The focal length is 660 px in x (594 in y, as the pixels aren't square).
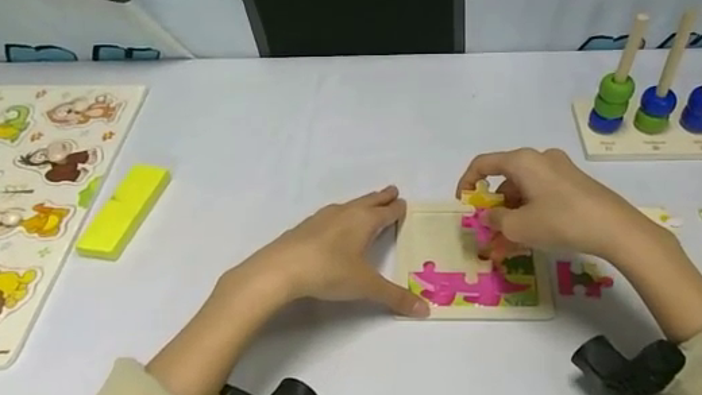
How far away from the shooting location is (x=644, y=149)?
535 millimetres

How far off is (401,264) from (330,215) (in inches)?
3.35

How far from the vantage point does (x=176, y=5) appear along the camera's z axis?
61.8cm

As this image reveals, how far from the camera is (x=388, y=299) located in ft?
1.448

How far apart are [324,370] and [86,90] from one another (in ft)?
1.267

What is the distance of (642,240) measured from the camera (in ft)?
1.141

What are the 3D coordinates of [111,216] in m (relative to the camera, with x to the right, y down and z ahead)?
(-0.180, 0.014, 0.536)

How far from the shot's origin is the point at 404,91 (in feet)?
1.989

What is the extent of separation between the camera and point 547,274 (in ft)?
1.534

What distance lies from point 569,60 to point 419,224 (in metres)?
0.266

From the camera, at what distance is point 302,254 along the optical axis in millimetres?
401

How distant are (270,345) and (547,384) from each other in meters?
0.180

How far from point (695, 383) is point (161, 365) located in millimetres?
273

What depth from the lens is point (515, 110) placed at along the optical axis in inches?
22.92

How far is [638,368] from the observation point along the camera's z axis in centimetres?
36.2

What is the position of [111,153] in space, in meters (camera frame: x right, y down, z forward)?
(-0.200, -0.043, 0.584)

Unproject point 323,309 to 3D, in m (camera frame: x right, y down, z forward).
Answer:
(-0.017, 0.085, 0.471)
